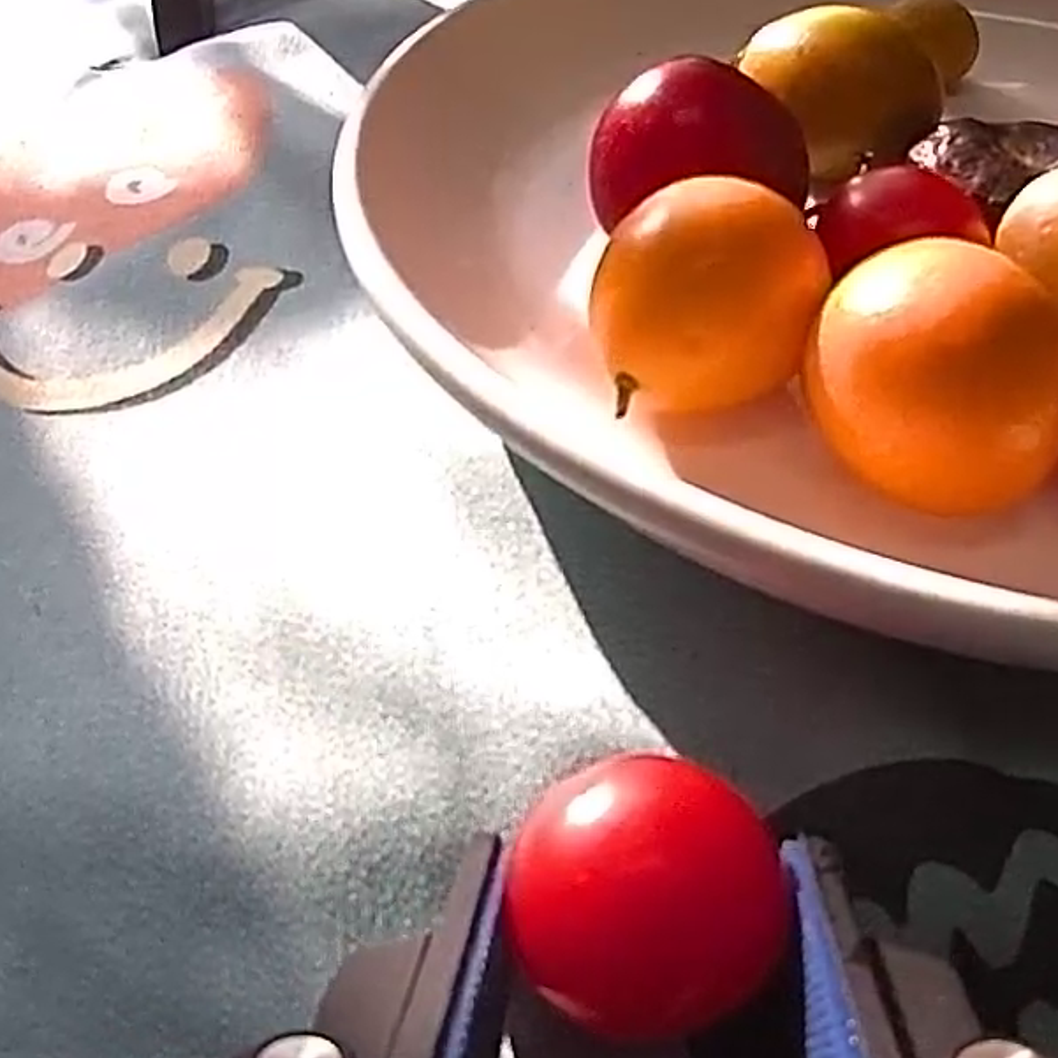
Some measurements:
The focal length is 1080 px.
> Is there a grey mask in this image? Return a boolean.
False
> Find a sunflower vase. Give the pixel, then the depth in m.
This photo doesn't show any sunflower vase.
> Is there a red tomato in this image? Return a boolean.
True
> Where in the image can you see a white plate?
(504,263)
